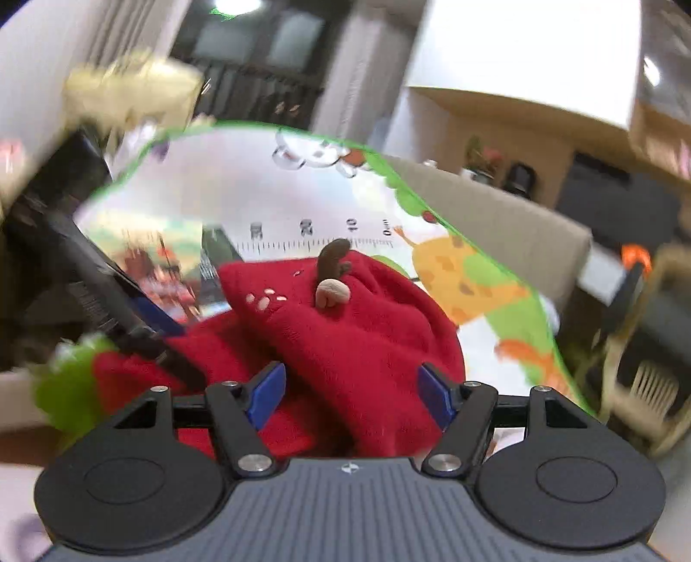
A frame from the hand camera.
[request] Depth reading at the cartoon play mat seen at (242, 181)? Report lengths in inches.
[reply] I'd say 23.4 inches.
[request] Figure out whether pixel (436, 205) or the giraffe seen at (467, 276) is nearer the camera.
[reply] The giraffe seen at (467, 276), I think.
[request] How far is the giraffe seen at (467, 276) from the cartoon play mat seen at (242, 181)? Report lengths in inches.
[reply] Somewhere around 21.3 inches.
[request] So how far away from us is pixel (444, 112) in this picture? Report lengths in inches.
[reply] Pixel (444, 112) sits about 81.2 inches away.
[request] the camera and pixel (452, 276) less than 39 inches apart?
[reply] Yes.
